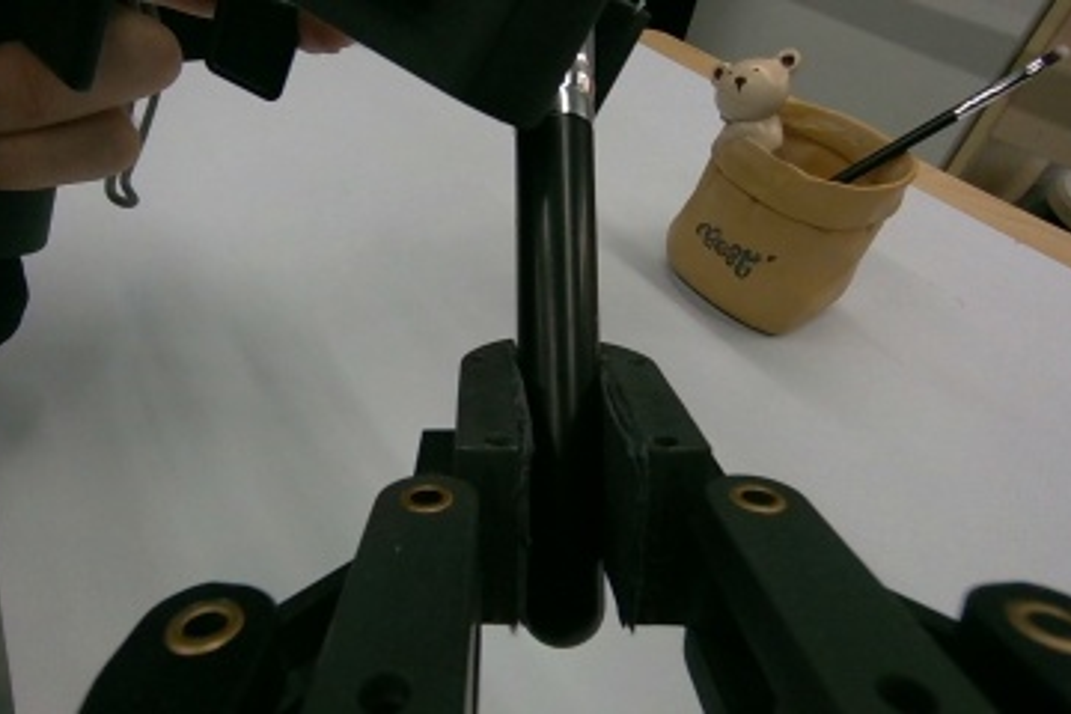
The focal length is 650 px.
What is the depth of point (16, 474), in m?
0.209
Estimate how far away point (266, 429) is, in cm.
23.0
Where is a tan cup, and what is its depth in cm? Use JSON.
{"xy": [774, 227], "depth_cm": 26.0}
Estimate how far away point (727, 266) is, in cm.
28.3
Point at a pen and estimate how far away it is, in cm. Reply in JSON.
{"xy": [1045, 60], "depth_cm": 23.7}
